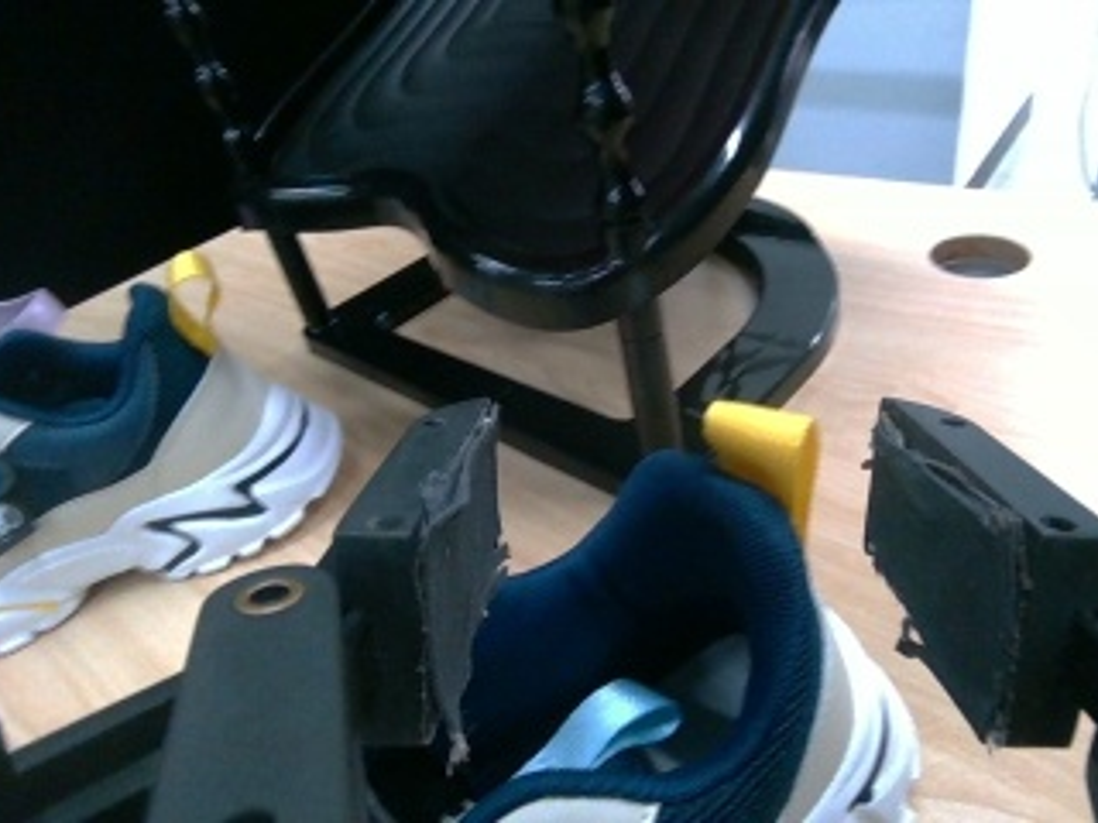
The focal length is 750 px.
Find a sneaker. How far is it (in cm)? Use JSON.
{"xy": [108, 457], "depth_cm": 26.2}
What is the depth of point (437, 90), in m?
0.336
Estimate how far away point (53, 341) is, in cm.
29.5
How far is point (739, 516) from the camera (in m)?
0.141
